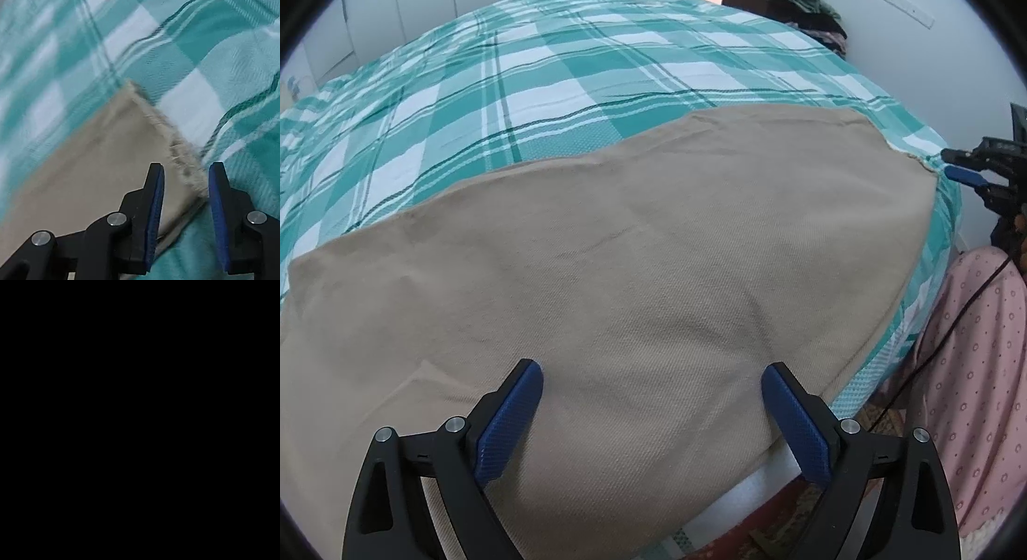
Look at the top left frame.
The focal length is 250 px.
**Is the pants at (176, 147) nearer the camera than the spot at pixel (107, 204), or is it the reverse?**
The pants at (176, 147)

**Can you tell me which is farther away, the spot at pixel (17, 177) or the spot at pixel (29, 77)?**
The spot at pixel (29, 77)

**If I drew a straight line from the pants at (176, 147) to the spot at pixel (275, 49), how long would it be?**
0.102 meters

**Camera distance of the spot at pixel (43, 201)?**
0.278 meters

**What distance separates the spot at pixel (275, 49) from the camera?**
0.154 meters

